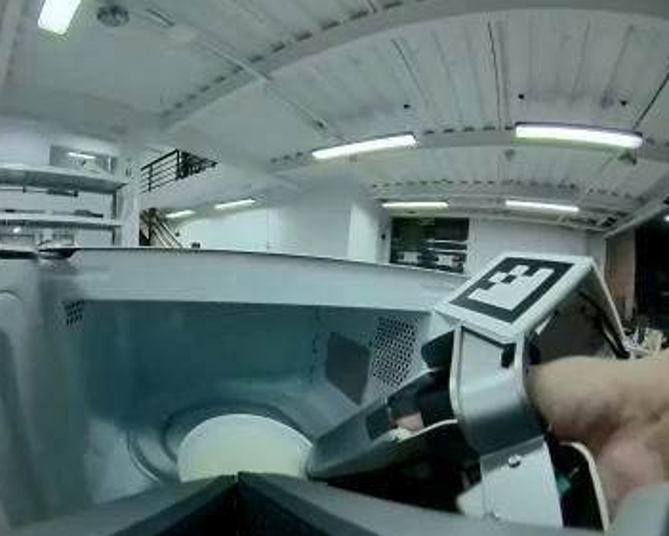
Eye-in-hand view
Distance of the surface at <44, 428> from the lens?
Answer: 0.096 metres
What is the true 3D distance from the surface at <44, 428> to the surface at <380, 123>?
Answer: 4.166 metres
Depth comparison between the surface at <195, 309> and the surface at <462, 321>: which is farther?
Answer: the surface at <195, 309>
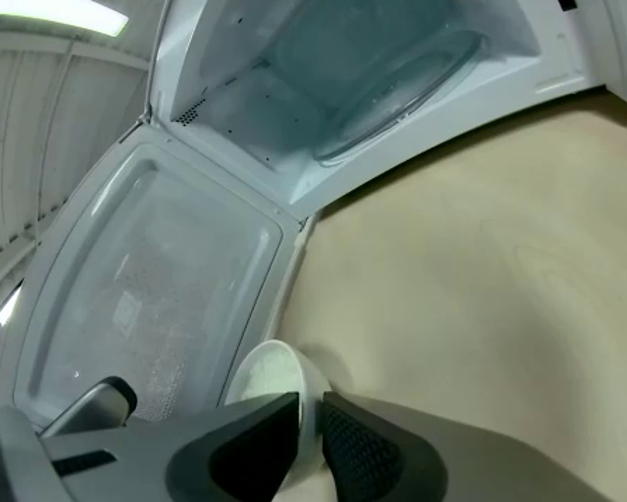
Distance of the surface at <129, 250> from the lens?
Answer: 0.168 metres
What is the true 3D distance from the surface at <278, 159> to the surface at <272, 121>?
Answer: 0.085 metres
Depth comparison between the surface at <296, 111> and the surface at <299, 264>: which is farther?
Answer: the surface at <296, 111>
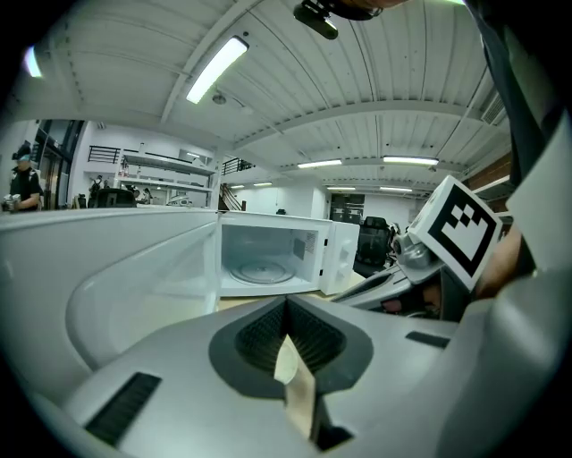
Distance of the surface at <357, 258> from the lens?
Answer: 2.008 metres
What is the true 3D distance from the surface at <357, 258> to the surface at <248, 239>?
Answer: 1.970 metres
Depth comparison between the surface at <290, 275> and the surface at <365, 194>: which is farther?
Answer: the surface at <365, 194>
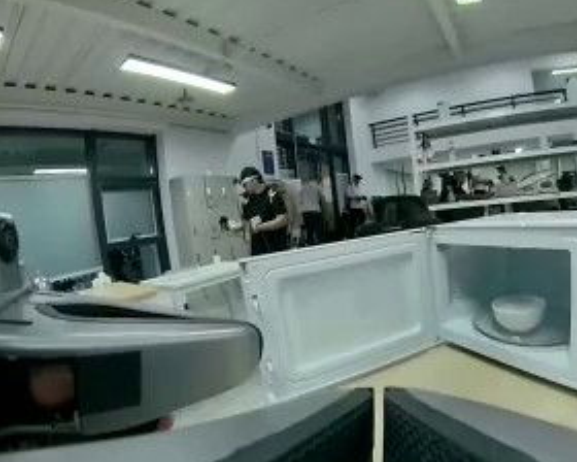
Distance of the surface at <341, 97> from the lens?
Answer: 4.082 metres
What is the true 3D distance from the surface at <334, 15> to the surface at <205, 118>?
Answer: 2.921 metres
Depth comparison between the surface at <334, 15> and the surface at <205, 118>: which is farther?
Answer: the surface at <205, 118>
